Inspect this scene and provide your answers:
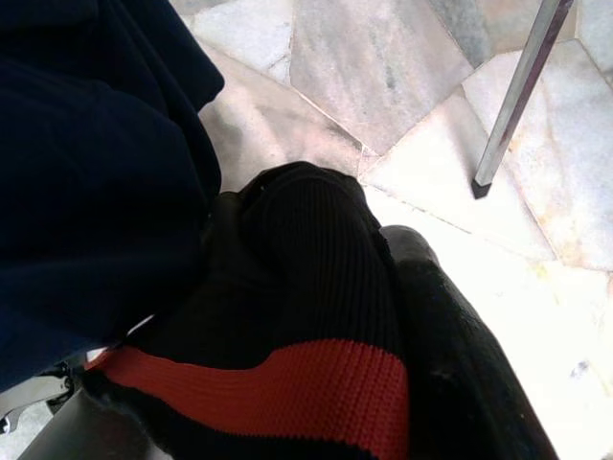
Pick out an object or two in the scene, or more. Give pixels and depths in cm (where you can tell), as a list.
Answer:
- slanted grey metal leg (517, 95): 49.8 cm
- red band (277, 384)
- black ribbed cuff (315, 277): 6.2 cm

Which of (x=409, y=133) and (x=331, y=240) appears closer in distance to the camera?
(x=331, y=240)

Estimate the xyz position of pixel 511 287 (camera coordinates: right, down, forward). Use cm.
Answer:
(35.5, 10.3, 67.6)

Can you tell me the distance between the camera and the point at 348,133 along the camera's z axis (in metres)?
0.655

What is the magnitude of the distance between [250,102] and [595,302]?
69.5cm

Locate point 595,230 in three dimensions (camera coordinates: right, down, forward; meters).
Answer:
(0.510, 0.004, 0.689)

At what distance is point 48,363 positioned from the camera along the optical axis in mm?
97

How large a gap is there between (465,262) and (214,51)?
1.809 ft

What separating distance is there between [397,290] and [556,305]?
29.96 inches

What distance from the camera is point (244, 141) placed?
0.644m

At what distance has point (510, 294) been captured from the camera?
0.676 metres

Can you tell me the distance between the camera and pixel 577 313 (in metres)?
0.687

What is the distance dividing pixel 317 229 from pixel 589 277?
799 millimetres

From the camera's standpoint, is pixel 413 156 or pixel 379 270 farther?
pixel 413 156

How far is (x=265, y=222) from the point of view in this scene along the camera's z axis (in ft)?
0.270

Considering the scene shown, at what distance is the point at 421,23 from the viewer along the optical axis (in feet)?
2.185

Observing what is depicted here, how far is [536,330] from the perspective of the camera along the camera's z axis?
0.681 meters
